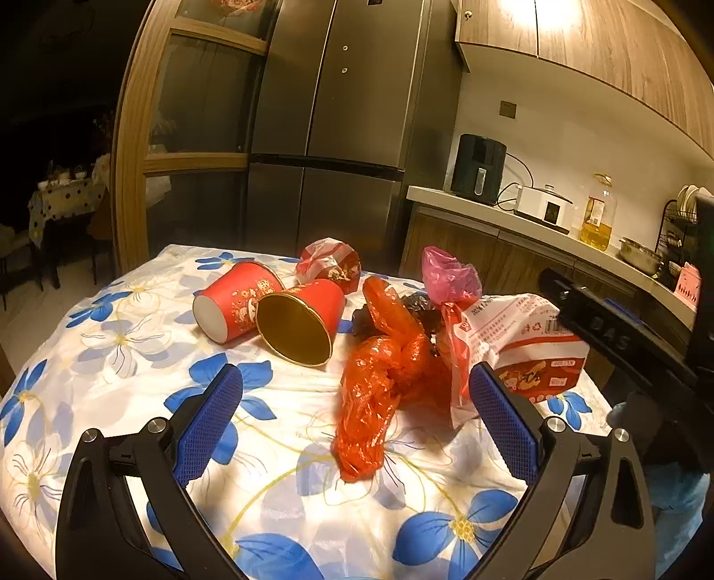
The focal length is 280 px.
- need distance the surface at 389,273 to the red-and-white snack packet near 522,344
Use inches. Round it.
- 33 in
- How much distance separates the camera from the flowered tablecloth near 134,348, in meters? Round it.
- 0.20 m
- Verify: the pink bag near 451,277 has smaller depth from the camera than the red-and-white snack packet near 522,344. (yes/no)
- no
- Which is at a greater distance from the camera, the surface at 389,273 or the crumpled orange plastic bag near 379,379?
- the surface at 389,273
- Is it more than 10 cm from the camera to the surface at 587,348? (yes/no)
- yes
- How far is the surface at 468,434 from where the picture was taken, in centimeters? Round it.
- 20 cm
